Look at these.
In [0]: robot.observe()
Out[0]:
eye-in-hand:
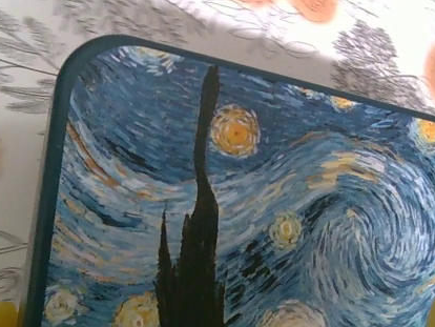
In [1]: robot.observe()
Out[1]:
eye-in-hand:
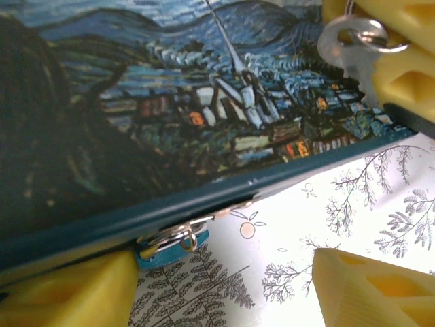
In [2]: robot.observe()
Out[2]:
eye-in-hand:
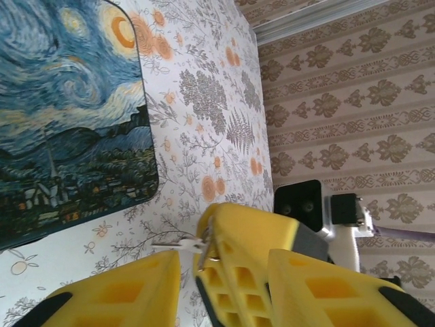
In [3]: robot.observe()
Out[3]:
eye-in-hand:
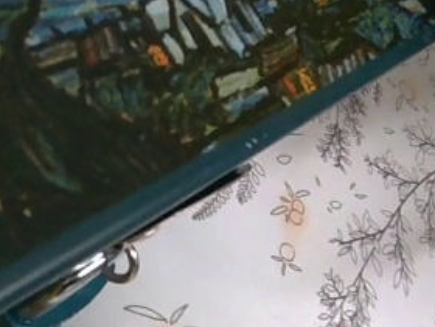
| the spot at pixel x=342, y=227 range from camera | 20 centimetres |
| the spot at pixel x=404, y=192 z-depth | 23 centimetres |
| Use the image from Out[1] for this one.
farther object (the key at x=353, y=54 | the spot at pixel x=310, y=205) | the spot at pixel x=310, y=205 |
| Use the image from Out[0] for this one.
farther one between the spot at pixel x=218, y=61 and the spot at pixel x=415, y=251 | the spot at pixel x=415, y=251 |
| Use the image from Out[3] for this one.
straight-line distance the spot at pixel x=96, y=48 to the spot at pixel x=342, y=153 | 16 centimetres |
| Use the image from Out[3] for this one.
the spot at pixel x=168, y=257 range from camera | 15 centimetres |
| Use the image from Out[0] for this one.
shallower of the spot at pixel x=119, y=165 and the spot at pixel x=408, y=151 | the spot at pixel x=119, y=165 |
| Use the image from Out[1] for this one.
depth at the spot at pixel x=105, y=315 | 7 centimetres |
